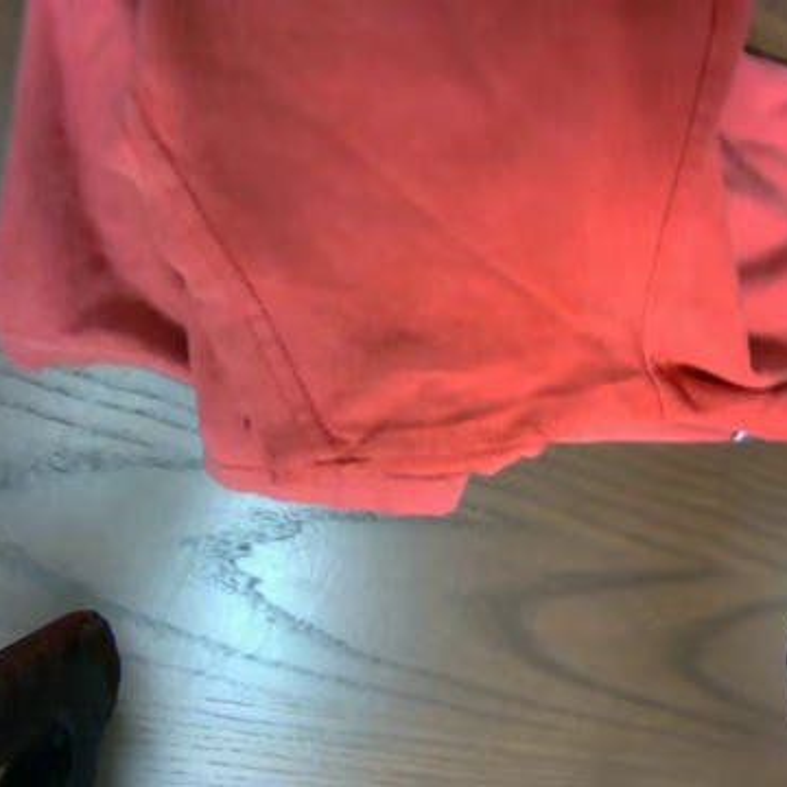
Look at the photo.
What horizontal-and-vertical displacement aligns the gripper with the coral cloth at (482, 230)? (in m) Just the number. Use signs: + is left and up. (-0.008, 0.027)
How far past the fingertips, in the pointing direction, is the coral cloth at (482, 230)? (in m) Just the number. 0.125
